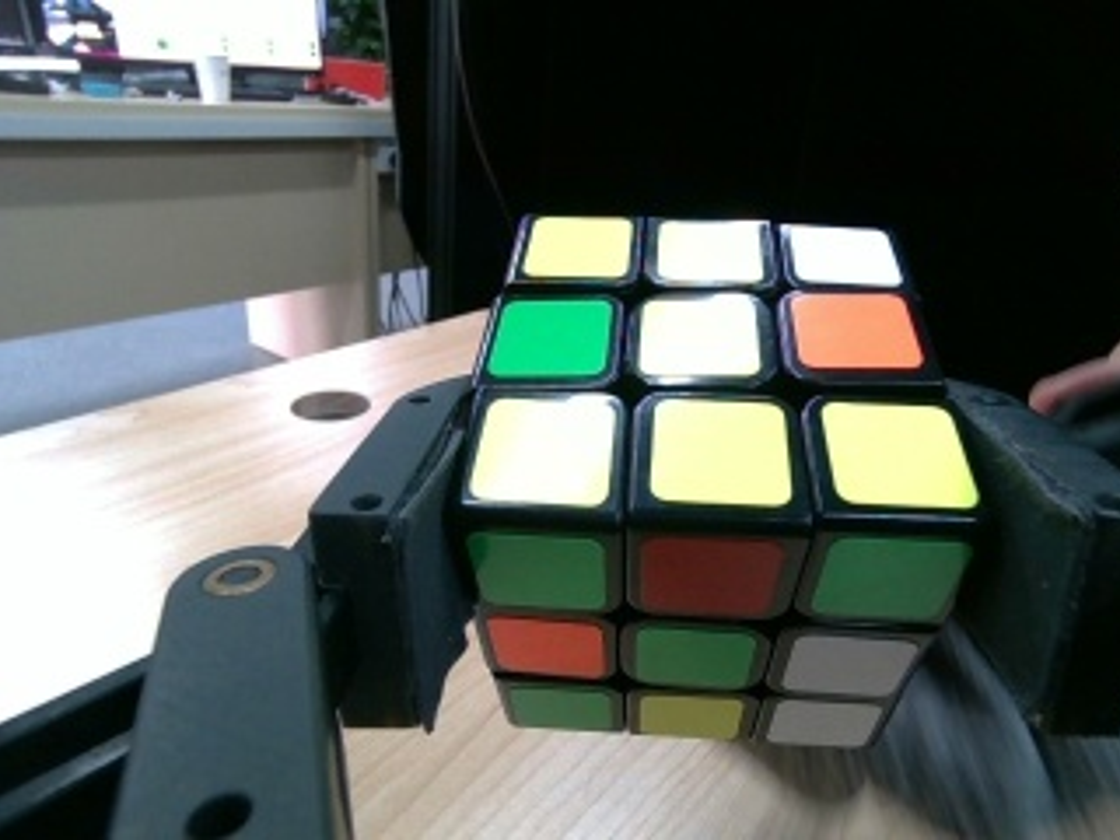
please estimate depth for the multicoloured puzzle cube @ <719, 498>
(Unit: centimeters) 8.2 cm
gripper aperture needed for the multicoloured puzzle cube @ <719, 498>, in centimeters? 5.7 cm
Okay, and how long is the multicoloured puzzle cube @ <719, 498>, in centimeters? 8.3 cm
